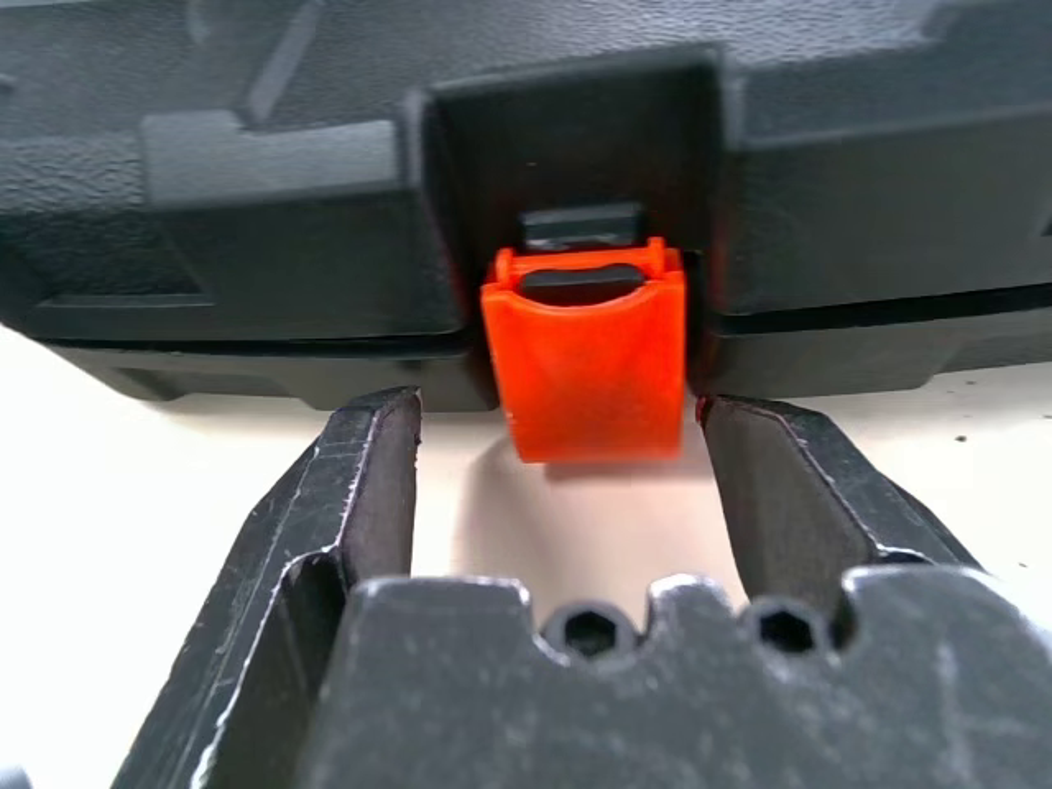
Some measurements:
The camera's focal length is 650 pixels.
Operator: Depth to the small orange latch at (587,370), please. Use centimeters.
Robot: 8.9
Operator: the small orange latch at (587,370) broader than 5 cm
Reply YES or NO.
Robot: NO.
